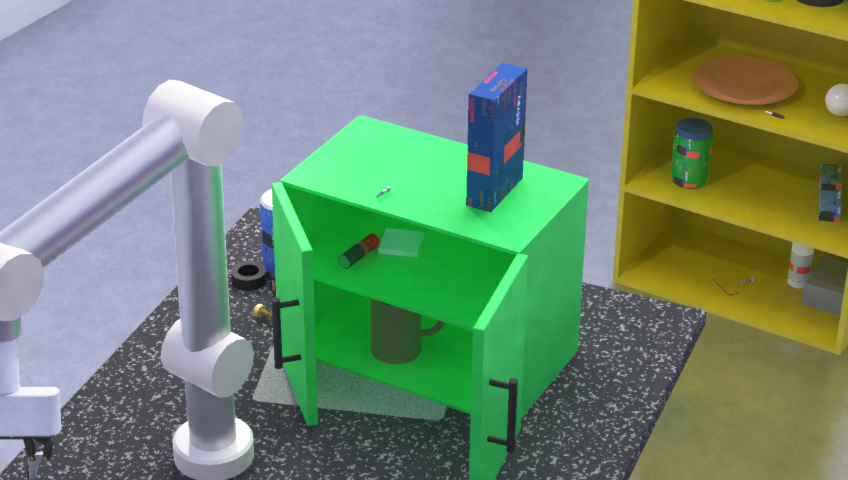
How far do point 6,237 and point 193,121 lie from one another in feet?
0.81

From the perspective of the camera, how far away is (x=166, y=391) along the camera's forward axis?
8.399 feet

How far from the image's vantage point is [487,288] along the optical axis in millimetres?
2521

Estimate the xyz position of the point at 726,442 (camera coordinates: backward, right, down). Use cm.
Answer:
(-398.4, 64.6, 43.2)

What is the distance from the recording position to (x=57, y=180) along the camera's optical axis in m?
4.88

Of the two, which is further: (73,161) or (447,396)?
(73,161)

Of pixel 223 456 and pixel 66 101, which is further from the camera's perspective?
pixel 66 101

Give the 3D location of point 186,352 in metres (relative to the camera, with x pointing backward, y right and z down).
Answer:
(-2.320, -0.295, 0.140)

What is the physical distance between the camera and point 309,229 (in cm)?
258.9

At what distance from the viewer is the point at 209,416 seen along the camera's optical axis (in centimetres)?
236.6

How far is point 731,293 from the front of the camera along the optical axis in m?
4.44

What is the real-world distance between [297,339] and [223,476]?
0.681 feet

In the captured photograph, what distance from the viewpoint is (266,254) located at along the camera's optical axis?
2.79 m

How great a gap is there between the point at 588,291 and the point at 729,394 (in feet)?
4.74

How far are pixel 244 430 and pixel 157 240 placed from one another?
2.26 meters

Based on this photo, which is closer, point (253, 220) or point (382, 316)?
point (382, 316)

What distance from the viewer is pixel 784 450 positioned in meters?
3.96

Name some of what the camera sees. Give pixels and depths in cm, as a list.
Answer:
- tile (401, 242): 260.2 cm
- box (496, 136): 237.1 cm
